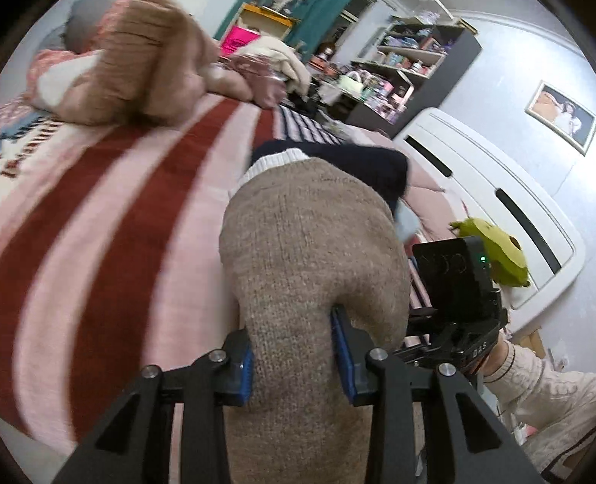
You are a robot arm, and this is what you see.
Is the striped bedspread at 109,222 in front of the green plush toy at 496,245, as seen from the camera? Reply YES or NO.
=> YES
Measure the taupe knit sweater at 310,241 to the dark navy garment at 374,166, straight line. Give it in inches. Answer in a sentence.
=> A string stretched from the taupe knit sweater at 310,241 to the dark navy garment at 374,166 would measure 10.1 inches.
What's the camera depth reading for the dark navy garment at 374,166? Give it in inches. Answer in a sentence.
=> From the viewpoint of this photo, the dark navy garment at 374,166 is 12.4 inches away.
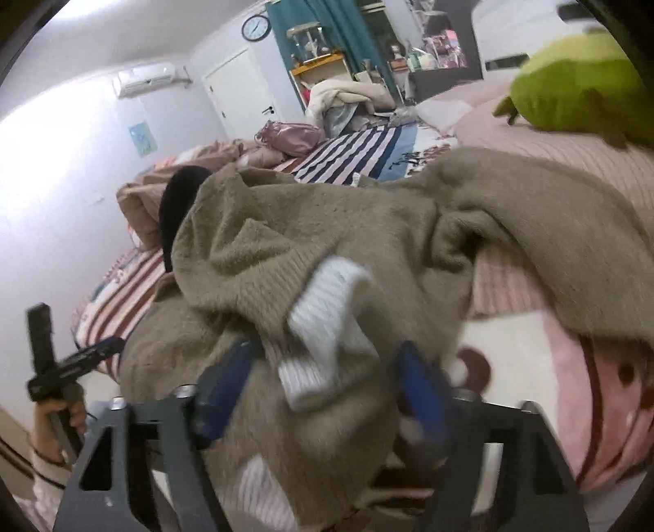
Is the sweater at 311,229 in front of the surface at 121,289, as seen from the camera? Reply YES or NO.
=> YES
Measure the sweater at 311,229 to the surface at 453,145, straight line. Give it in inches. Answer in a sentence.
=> A string stretched from the sweater at 311,229 to the surface at 453,145 would measure 19.6 inches.
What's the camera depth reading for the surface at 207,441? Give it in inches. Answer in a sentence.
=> From the viewpoint of this photo, the surface at 207,441 is 2.3 inches away.
